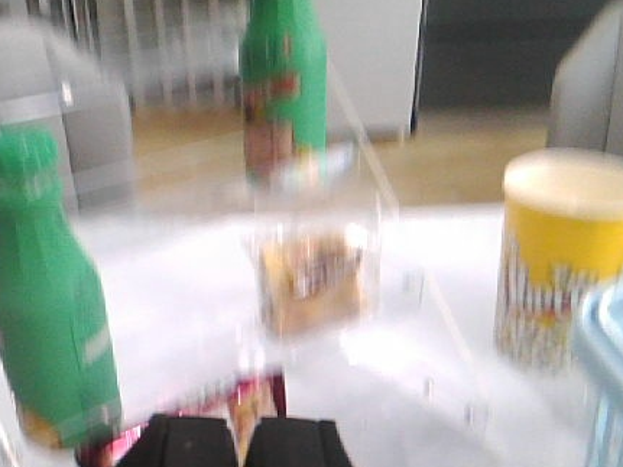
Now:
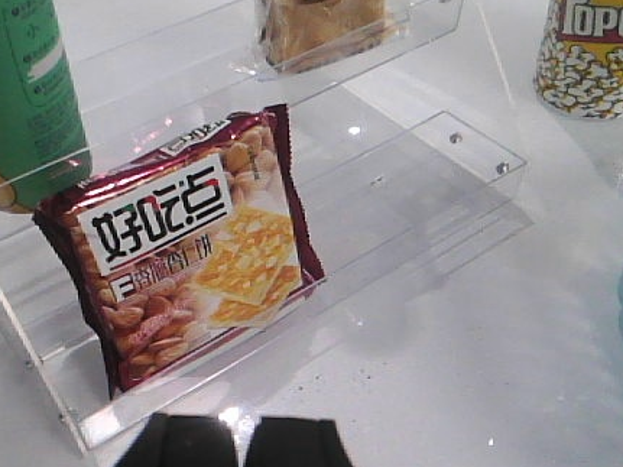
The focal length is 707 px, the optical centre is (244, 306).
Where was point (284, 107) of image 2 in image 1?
[279, 369]
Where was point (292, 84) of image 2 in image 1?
[287, 349]
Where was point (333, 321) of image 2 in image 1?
out of view
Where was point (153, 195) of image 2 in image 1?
hidden
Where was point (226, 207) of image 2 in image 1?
hidden
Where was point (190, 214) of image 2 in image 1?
hidden
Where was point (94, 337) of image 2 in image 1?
out of view
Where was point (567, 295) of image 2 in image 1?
out of view
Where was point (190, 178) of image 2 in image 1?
hidden
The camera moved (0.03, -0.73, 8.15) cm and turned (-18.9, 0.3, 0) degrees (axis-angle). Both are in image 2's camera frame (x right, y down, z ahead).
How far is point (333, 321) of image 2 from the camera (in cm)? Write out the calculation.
Same point in image 1: out of view, so can't triangulate
Estimated depth ≈ 44.5 cm
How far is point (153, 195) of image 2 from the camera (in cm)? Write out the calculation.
Same point in image 1: hidden, so can't triangulate
Estimated depth ≈ 35.0 cm
